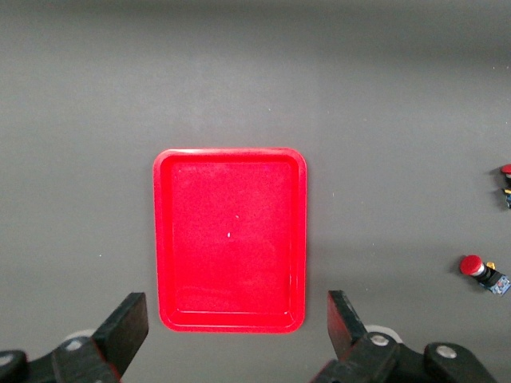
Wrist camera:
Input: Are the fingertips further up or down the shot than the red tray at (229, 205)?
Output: In the shot, the fingertips appear further down.
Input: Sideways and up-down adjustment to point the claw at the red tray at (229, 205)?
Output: The offset is 1.6 inches to the left and 0.3 inches up.
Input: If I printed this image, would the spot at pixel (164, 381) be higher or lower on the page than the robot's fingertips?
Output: The spot at pixel (164, 381) is lower in the image.
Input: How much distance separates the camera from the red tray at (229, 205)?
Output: It's roughly 22.1 inches from the lens.
